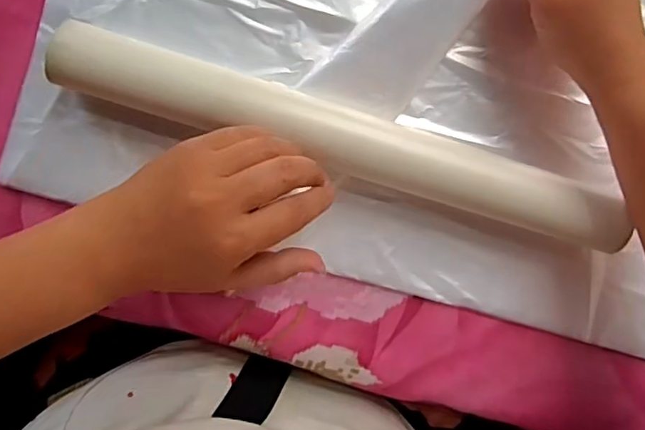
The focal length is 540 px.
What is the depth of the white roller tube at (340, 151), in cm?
32.5
